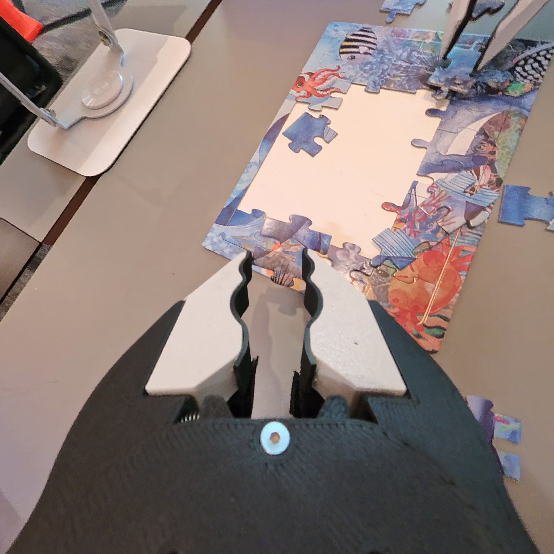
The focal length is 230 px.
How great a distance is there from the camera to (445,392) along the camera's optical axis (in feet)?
0.202

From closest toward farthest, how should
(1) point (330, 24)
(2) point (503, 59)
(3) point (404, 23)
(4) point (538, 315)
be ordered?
(4) point (538, 315) < (2) point (503, 59) < (3) point (404, 23) < (1) point (330, 24)

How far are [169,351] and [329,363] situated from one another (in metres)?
0.049

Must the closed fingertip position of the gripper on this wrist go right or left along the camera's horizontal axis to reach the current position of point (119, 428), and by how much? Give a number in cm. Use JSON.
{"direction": "left", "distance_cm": 3.7}

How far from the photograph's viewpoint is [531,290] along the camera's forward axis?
0.166 m

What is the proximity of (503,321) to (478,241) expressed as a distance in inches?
2.43

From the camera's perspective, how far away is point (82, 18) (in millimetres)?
1881

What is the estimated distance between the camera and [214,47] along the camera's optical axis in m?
0.301

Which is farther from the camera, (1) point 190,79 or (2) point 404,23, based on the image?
(1) point 190,79

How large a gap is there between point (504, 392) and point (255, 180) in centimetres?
25.9

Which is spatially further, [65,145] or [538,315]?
[65,145]

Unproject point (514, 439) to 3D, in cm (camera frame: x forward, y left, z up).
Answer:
(14.7, -15.1, -10.3)

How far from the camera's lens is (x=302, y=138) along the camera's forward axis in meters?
0.237

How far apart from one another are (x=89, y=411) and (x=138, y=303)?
191mm

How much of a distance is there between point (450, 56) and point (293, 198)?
0.206 meters

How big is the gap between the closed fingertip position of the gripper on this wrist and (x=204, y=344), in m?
0.089

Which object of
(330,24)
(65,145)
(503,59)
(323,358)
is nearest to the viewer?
(323,358)

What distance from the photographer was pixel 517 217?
17.9 centimetres

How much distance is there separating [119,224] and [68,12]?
314.8 centimetres

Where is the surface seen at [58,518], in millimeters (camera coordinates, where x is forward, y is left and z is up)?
(42, 39, -44)

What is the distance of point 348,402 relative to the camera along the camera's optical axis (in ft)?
0.209

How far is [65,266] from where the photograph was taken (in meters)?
0.256

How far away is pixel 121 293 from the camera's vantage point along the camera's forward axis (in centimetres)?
23.4

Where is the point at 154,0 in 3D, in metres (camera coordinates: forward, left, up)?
(0.356, 0.188, 0.423)

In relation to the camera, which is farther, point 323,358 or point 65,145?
point 65,145

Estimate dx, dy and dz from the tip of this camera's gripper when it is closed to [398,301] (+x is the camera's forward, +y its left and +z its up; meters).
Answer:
(0.030, -0.094, -0.035)

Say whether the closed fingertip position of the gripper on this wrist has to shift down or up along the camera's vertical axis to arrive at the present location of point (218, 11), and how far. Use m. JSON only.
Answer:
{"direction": "up", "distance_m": 0.347}
